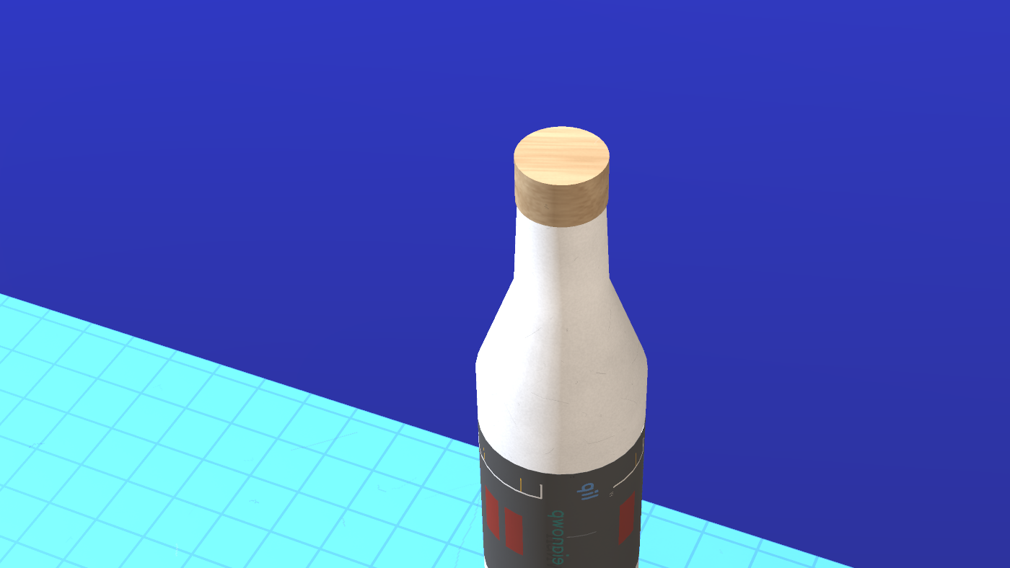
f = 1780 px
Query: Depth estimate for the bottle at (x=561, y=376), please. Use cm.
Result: 59.2 cm
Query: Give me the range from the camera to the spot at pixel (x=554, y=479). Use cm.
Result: 61.6 cm
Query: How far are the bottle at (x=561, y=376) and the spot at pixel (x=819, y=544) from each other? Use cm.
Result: 71.2 cm
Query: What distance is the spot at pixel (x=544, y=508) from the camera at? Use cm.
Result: 62.7 cm
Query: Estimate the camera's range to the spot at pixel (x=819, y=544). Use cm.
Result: 125.6 cm
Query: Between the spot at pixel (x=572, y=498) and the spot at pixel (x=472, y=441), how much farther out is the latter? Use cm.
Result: 72.5 cm
